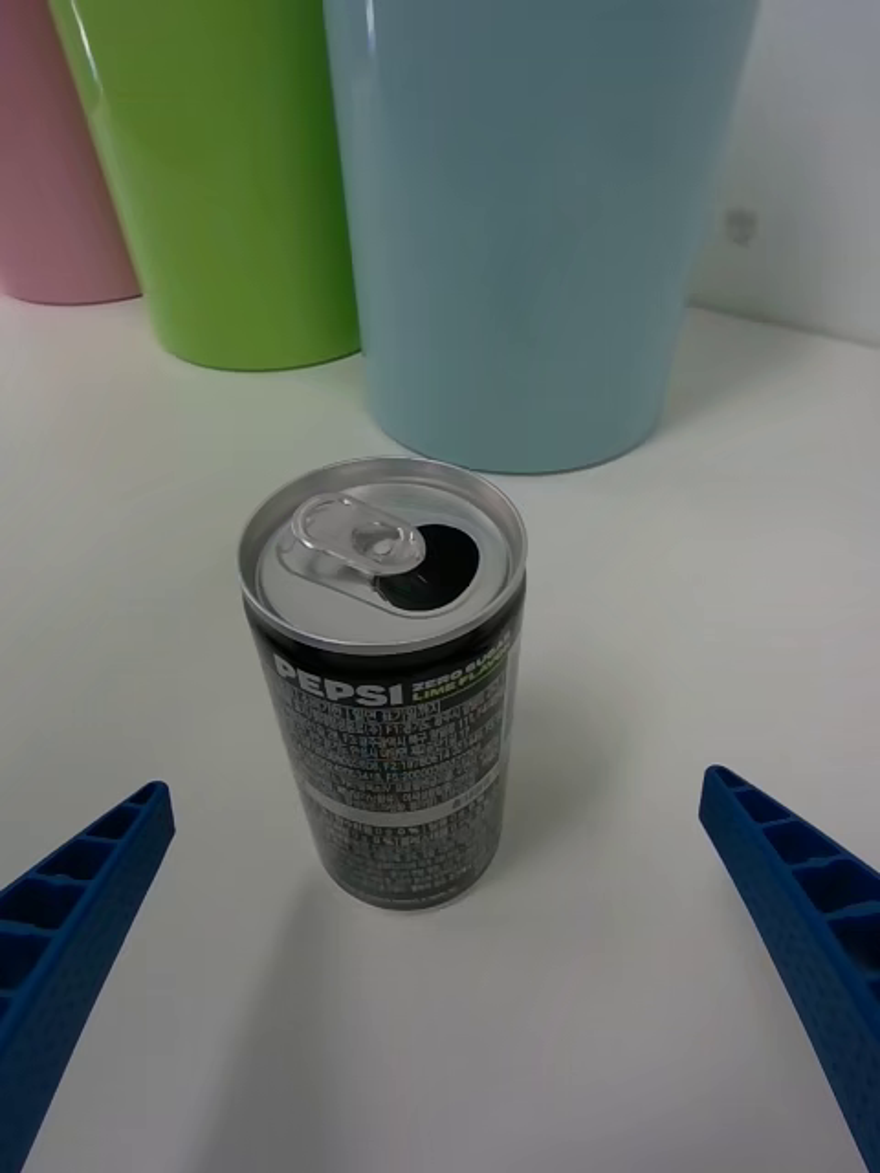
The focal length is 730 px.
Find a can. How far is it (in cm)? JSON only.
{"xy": [389, 682], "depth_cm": 11.8}
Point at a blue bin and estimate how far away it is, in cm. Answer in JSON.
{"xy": [523, 211], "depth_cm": 24.4}
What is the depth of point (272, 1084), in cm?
15.5
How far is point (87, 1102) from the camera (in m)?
0.153
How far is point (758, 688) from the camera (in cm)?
23.0
